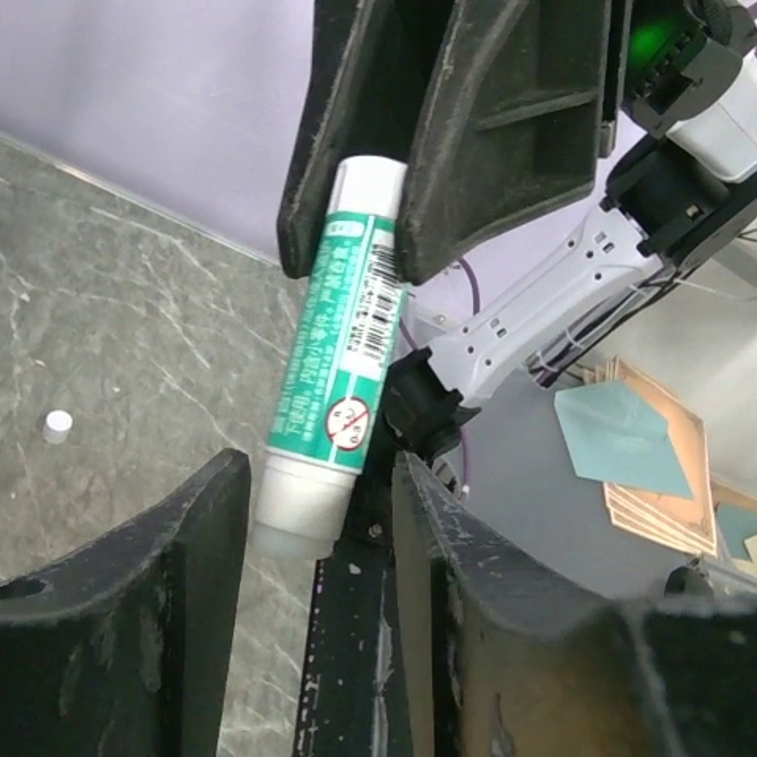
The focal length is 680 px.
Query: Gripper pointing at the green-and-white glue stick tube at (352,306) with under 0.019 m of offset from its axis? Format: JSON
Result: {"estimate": false}
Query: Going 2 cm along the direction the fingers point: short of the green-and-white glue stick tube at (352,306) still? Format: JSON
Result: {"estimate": false}
